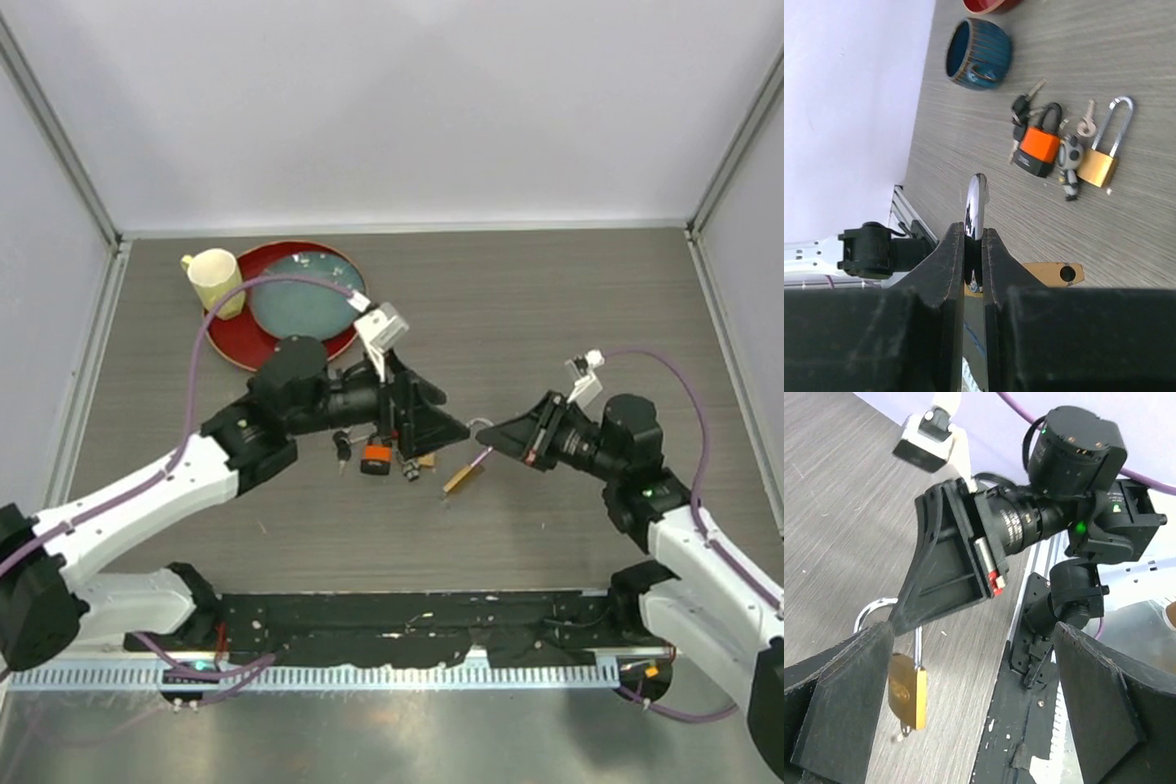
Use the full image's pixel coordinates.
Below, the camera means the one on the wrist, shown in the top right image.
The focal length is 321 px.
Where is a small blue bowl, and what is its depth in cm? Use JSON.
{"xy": [979, 52], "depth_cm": 38.0}
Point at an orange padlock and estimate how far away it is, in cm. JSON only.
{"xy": [1037, 151], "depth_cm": 31.5}
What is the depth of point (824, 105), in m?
0.719
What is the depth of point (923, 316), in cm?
4.4
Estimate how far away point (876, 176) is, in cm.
82.4
